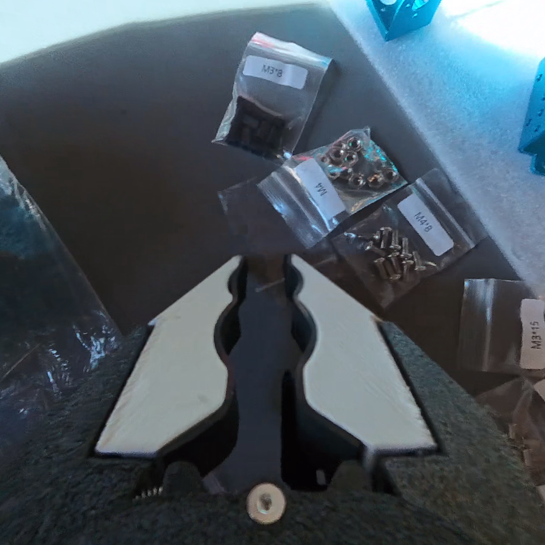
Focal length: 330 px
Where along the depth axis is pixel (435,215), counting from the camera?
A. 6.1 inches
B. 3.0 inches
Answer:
A
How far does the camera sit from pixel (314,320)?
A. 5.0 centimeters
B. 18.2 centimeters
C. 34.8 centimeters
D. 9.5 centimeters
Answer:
D
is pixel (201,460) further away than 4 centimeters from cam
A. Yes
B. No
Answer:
A
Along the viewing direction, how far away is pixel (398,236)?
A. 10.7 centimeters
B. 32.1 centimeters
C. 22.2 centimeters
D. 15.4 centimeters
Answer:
D
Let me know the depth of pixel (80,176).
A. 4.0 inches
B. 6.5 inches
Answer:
B
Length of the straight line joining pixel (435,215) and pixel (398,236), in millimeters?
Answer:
20 millimeters.
